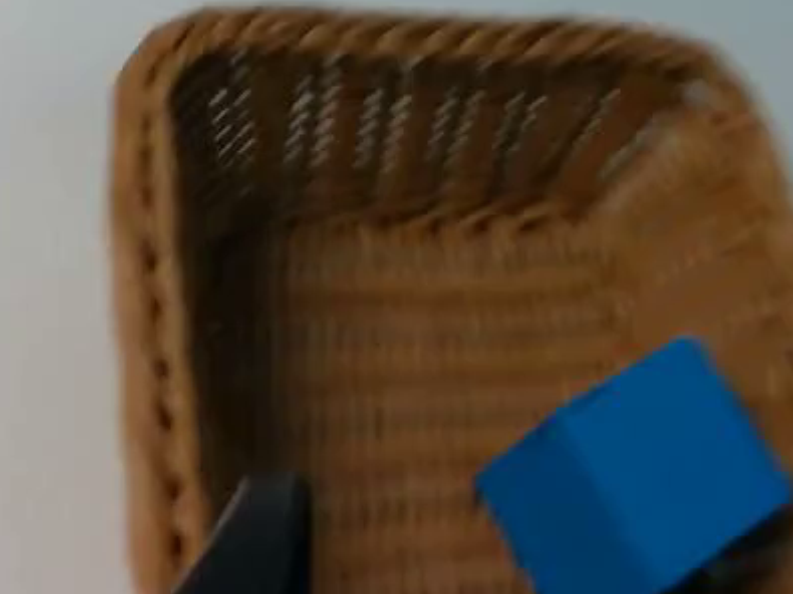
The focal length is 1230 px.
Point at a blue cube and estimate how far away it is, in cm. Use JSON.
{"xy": [635, 484], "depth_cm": 30.7}
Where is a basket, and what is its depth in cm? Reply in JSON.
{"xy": [404, 39], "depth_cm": 34.4}
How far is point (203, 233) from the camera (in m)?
0.355
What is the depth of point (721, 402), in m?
0.327
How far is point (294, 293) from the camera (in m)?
0.365
